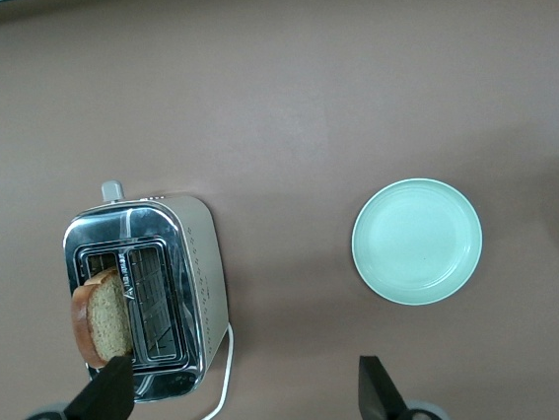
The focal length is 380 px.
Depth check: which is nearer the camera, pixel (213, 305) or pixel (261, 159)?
pixel (213, 305)

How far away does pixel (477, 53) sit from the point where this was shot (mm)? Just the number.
584

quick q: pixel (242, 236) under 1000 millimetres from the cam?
yes

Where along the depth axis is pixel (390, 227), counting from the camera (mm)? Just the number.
607

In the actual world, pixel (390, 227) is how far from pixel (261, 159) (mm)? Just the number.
231

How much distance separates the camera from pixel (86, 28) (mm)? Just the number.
605

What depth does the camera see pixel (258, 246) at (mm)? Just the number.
624

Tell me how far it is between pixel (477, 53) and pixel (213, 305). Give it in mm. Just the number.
541

